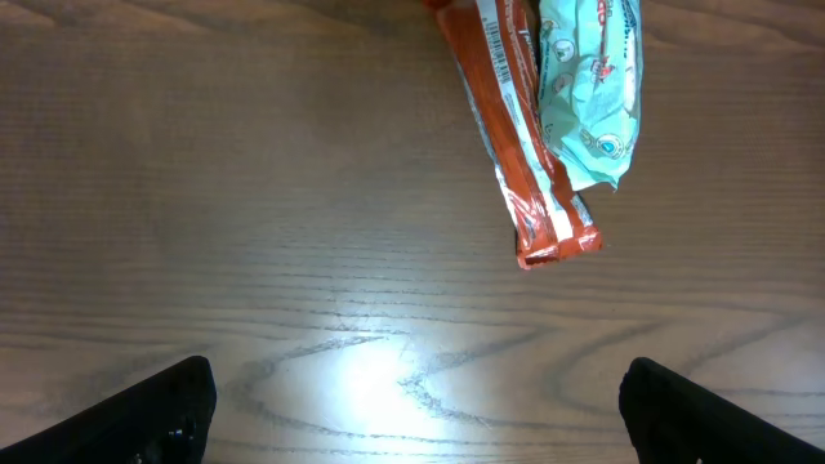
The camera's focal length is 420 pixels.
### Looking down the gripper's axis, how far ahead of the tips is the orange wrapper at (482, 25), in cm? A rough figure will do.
17

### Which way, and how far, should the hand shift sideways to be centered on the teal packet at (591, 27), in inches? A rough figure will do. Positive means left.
-3

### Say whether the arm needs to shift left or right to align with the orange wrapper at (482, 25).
right

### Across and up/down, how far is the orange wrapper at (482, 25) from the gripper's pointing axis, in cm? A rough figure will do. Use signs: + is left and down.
[-3, -7]

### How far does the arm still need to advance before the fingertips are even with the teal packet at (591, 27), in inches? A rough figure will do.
6

